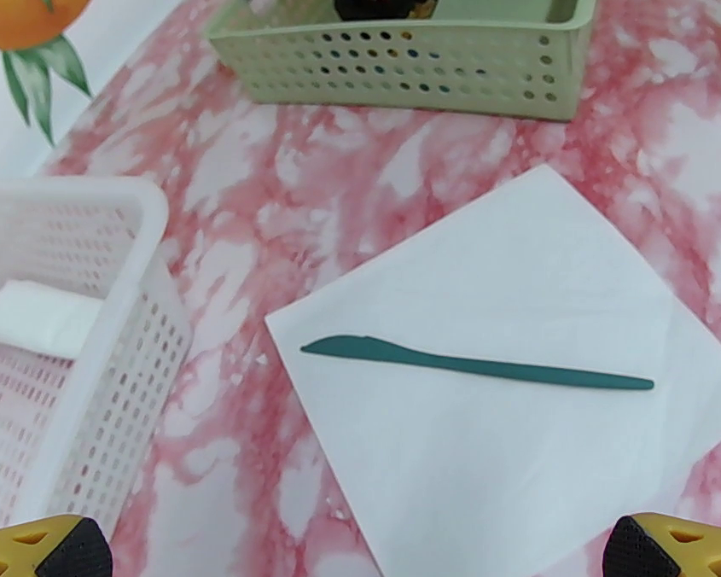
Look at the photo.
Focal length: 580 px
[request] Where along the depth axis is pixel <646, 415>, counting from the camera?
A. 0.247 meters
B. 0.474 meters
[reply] A
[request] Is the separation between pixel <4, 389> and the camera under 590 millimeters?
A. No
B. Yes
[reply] B
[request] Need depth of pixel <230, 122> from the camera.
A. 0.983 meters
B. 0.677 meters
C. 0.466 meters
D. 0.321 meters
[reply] C
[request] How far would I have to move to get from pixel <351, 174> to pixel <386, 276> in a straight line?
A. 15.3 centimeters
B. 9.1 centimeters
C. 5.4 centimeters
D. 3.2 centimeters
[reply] B
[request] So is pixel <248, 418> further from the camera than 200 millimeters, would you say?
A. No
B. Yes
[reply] B
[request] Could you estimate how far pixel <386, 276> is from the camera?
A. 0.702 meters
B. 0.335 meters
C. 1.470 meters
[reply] B
